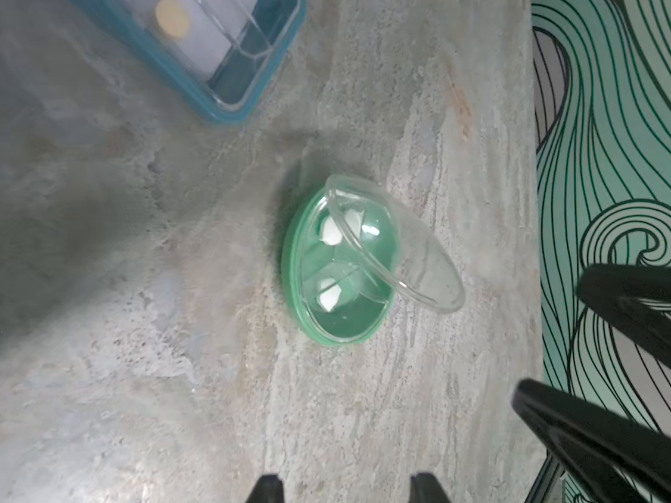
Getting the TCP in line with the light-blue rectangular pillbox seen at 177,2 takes 6 centimetres to the left and 10 centimetres up.
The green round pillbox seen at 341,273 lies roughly 10 centimetres from the fingertips.
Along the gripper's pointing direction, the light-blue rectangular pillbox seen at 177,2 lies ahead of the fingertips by 10 centimetres.
